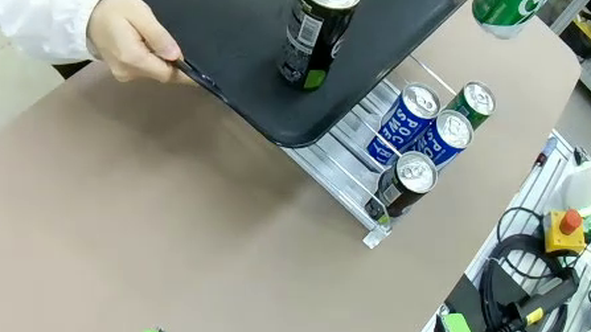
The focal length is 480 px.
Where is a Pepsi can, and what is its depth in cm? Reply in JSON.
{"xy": [414, 109], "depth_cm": 54.5}
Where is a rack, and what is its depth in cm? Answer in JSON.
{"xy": [340, 163], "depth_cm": 65.6}
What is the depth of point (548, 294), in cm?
75.1
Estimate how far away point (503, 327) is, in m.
0.727
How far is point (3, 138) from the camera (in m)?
0.595
